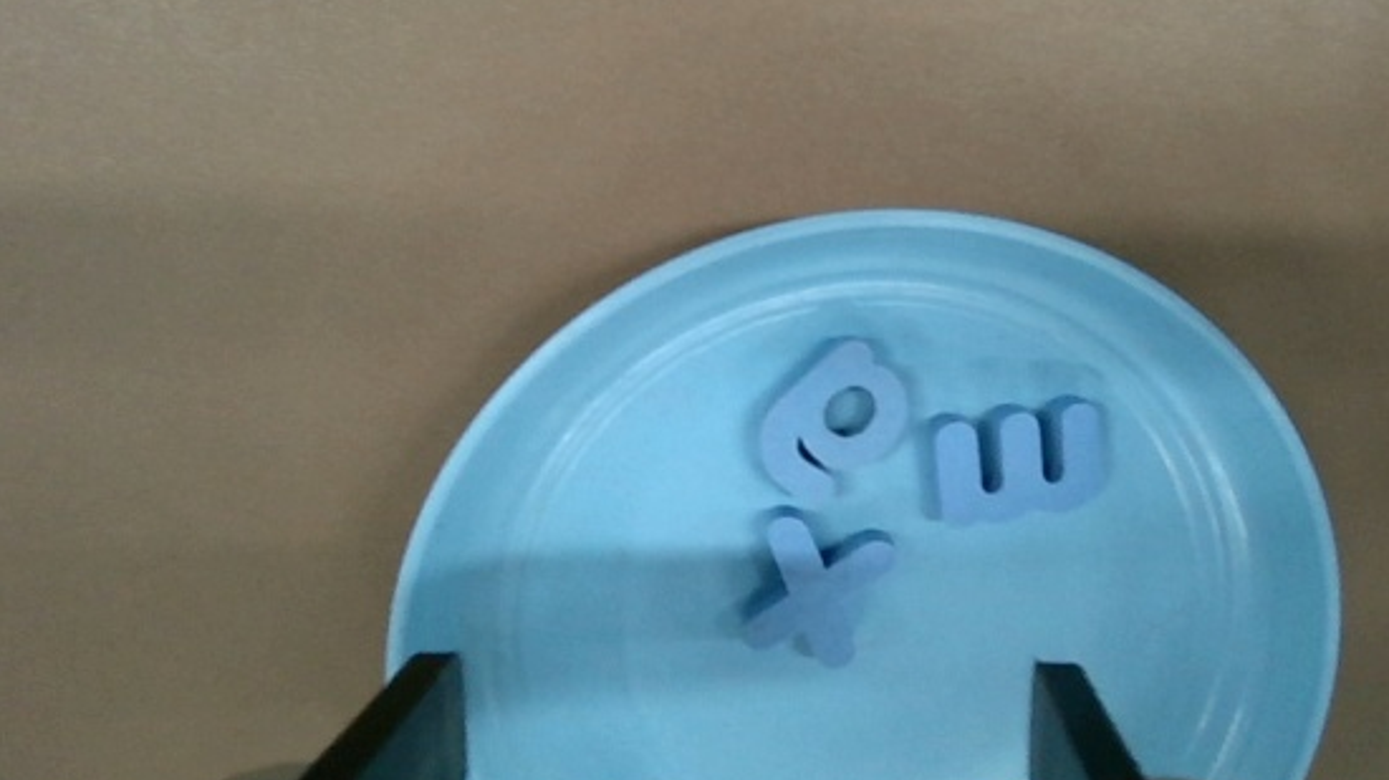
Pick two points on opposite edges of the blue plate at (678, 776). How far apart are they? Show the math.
Physical span ≈ 18.8 cm
Opposite edges: (402, 573), (1334, 573)
Span in pixels = 1334 - 402 = 932 px
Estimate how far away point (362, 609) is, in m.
0.212
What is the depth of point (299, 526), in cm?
20.7
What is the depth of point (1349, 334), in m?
0.223
